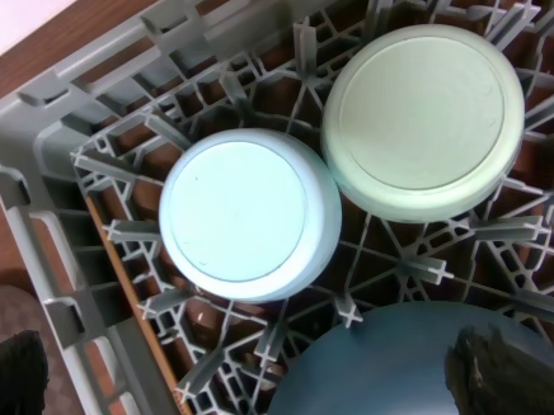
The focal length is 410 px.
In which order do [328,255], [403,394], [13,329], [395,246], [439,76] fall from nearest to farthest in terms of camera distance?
1. [403,394]
2. [439,76]
3. [328,255]
4. [395,246]
5. [13,329]

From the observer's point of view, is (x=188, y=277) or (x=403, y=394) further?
(x=188, y=277)

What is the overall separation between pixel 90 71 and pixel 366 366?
0.843ft

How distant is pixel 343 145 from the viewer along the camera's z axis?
0.233m

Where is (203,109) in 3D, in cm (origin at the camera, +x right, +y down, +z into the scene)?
(-5.8, -7.7, 32.2)

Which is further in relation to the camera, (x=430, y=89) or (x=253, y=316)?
(x=253, y=316)

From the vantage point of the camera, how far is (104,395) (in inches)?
9.49

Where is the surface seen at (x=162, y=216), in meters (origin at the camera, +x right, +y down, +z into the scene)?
(-0.069, 0.005, 0.241)

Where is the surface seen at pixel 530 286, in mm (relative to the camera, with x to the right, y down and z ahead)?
(167, 52, 286)

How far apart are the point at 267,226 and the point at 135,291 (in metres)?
0.149

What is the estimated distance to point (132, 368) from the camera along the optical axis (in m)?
0.279

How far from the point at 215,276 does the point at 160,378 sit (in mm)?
126

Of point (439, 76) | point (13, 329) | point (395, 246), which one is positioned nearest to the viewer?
point (439, 76)

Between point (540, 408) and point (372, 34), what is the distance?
273mm

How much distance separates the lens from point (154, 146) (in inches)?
13.21

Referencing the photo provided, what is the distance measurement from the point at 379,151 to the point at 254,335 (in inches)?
6.54

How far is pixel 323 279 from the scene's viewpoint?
312mm

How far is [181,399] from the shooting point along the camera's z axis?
30.1 cm

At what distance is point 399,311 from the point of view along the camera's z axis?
240 mm

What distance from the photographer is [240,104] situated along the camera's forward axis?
29.9 cm

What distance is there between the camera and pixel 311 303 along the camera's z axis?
12.17 inches

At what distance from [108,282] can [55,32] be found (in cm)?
24.0

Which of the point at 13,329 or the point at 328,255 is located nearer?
the point at 328,255
